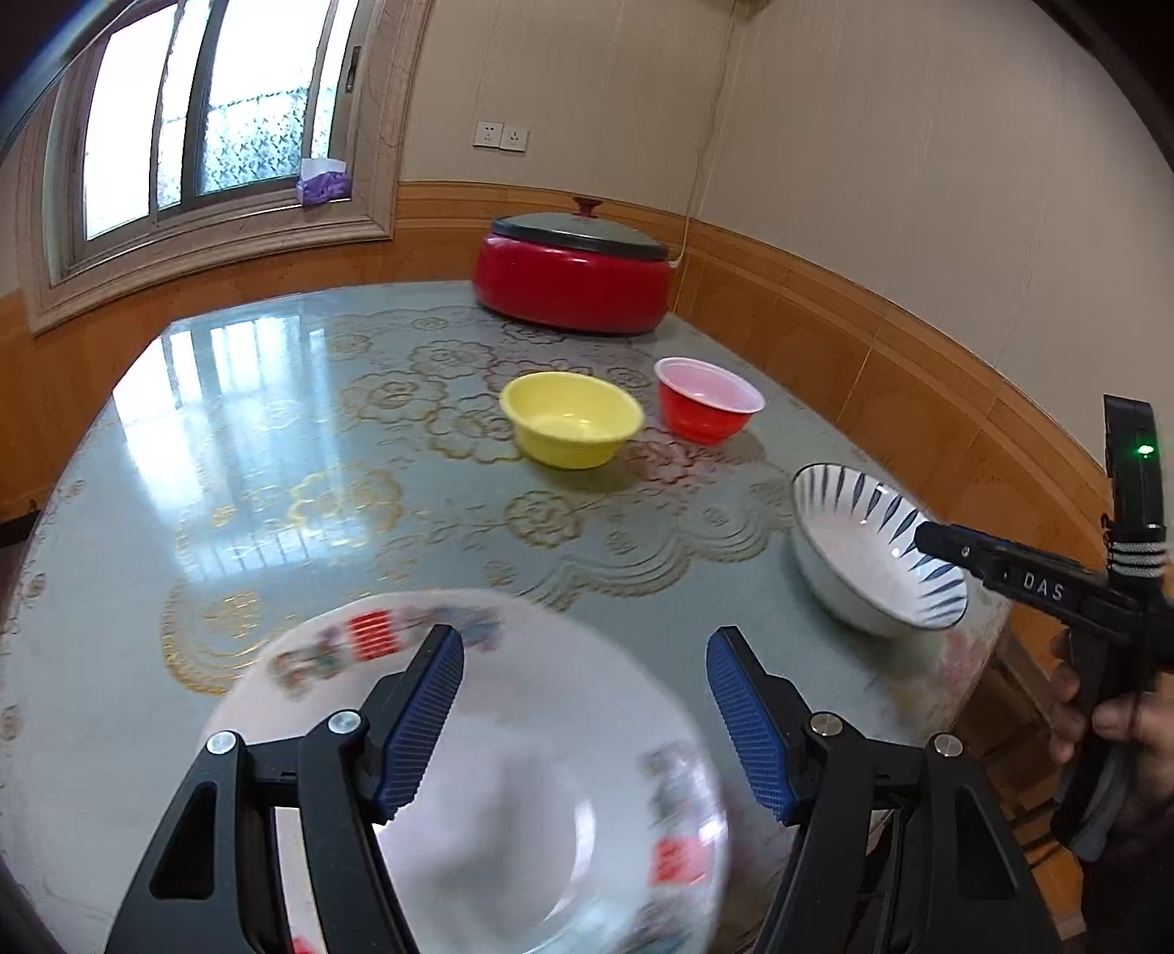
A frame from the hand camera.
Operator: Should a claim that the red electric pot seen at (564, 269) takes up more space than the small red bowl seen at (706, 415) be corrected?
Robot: No.
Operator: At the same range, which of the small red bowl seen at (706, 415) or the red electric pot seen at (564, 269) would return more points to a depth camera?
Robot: The red electric pot.
